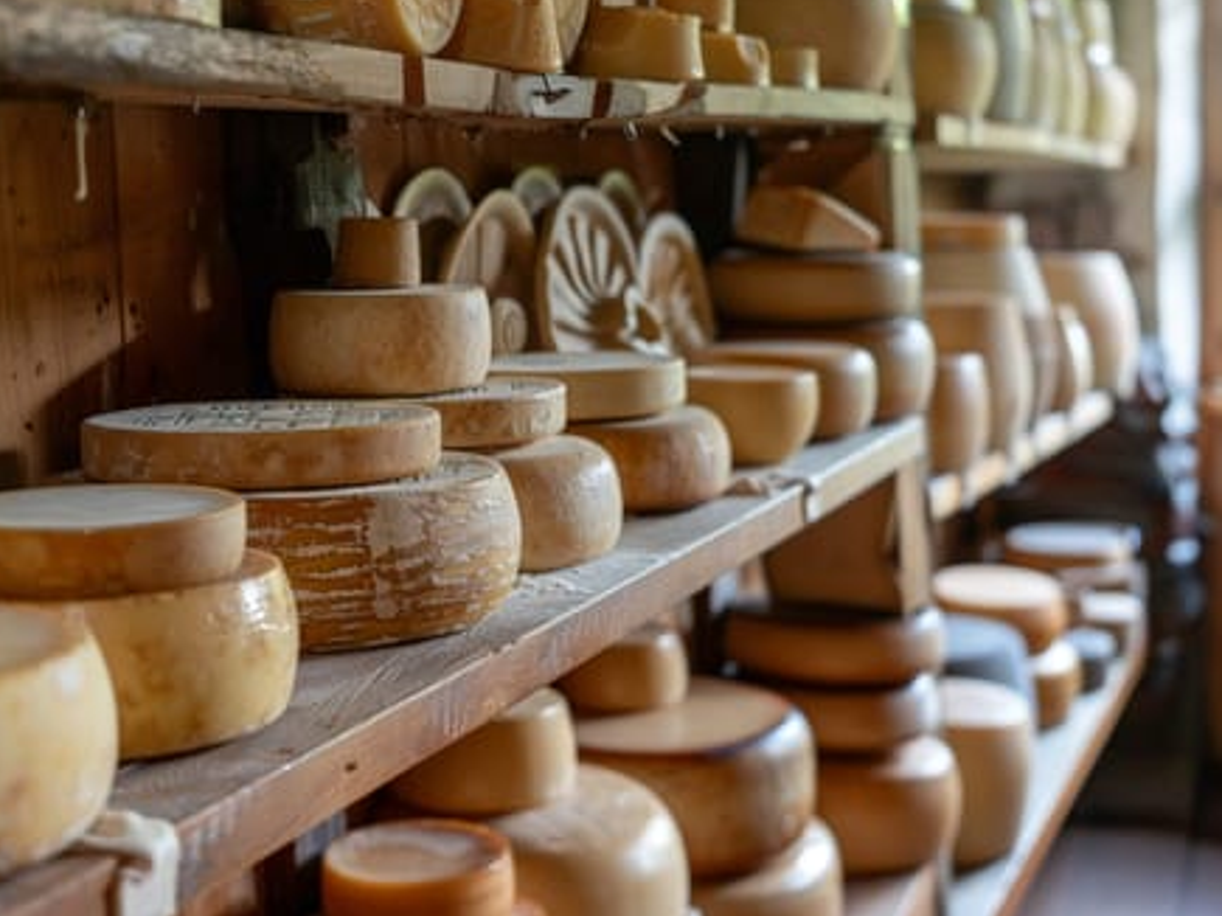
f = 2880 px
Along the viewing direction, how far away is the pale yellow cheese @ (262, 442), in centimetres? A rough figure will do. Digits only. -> 225
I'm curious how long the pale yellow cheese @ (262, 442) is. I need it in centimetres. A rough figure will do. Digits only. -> 28
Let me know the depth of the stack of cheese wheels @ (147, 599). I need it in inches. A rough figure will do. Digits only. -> 79
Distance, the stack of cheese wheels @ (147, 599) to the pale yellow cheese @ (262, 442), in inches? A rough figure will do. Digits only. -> 11
